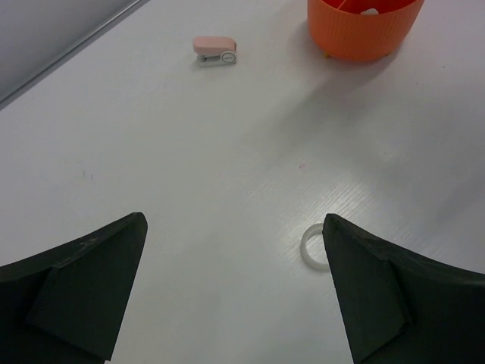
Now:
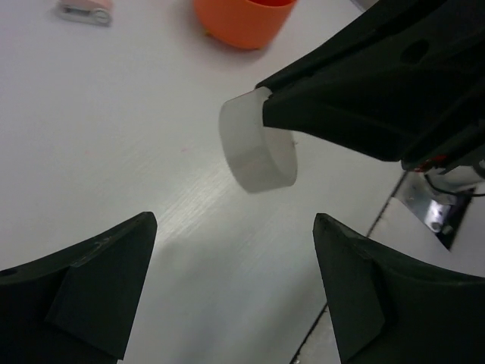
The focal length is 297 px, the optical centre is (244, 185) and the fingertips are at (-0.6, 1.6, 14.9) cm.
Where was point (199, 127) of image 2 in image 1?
[318, 143]
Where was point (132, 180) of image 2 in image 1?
[256, 197]
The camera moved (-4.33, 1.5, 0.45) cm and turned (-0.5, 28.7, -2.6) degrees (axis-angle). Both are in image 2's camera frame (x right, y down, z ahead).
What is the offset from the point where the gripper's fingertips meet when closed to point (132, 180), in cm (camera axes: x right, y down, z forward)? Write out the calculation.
In image 1: (256, 197)
Lens distortion: small
With the camera's turn undone = (256, 197) rotated by (0.5, -28.7, 2.6) degrees = (96, 192)
Parallax in x = 96 - 132 = -36 px
Pixels from centre = 96 - 244 = -148 px
Depth = (focal length × move right - pixels from centre × move ahead) / parallax = (297 × (-4.33) - (-148) × 0.45) / (-36) = (-1286.01 - (-66.6)) / (-36) = -1219.41 / (-36) = 33.9 cm
Right of the camera = (x - centre x) × depth / focal length = (132 - 244) × 33.9 / 297 = -12.8 cm
Down from the camera = (y - centre y) × depth / focal length = (180 - 185) × 33.9 / 297 = -0.6 cm
From the fingertips = (right, down, depth) - fingertips = (-12.8, -0.6, 33.9) - (-0.6, 1.6, 14.9) = (-12.2, -2.2, 19.0) cm
Between the fingers? no
